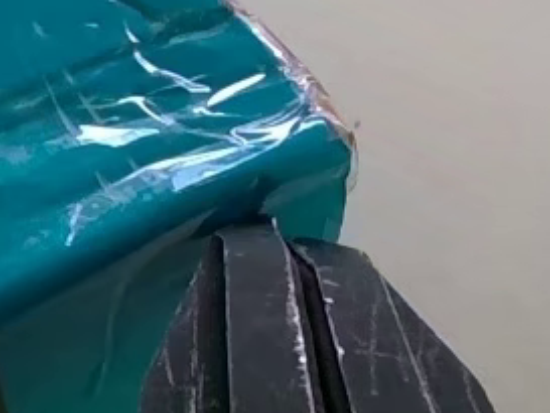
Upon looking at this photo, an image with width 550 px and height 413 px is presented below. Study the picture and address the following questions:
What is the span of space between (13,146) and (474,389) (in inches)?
2.55

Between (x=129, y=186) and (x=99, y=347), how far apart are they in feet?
0.07

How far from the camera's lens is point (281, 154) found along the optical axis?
0.11m

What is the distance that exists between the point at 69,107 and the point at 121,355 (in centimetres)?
3.5

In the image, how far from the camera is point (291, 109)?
0.12 m

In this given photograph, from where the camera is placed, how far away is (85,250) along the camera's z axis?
9.4 centimetres

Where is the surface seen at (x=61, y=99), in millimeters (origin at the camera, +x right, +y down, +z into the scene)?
(-30, -15, 109)

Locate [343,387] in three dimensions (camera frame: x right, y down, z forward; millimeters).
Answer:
(6, 16, 70)

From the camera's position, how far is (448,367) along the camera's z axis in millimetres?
74

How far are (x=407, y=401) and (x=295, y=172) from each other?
0.156 ft

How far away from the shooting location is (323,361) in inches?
2.89

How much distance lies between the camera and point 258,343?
0.241 feet

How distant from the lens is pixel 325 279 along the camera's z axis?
8.9 cm

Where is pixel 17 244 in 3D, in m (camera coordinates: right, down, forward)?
(-0.031, 0.005, 0.093)

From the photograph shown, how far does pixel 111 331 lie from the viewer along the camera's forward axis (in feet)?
0.34

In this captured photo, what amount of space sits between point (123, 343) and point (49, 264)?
0.063 ft

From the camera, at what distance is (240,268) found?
3.51 inches
